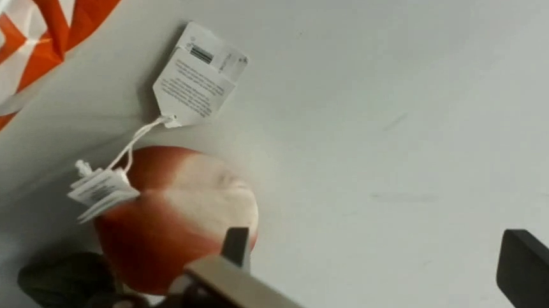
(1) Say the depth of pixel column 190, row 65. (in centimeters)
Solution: 23.0 cm from the camera.
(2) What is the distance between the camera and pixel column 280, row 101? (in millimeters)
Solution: The depth is 235 mm.
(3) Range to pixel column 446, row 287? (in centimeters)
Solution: Roughly 27.7 cm from the viewpoint.
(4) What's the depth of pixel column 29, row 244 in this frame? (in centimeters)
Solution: Estimated at 30.0 cm.
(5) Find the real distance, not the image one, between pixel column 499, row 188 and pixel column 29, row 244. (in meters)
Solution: The distance is about 0.283 m.
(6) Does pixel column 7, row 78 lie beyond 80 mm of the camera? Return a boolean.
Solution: True
